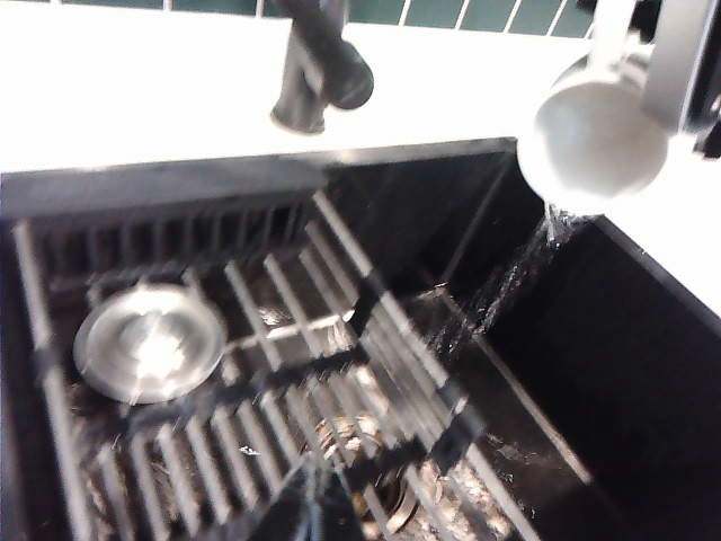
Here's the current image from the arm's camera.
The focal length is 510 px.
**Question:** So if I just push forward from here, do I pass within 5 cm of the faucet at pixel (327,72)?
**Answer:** Yes.

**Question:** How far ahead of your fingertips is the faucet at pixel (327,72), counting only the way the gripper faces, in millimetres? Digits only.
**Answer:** 307

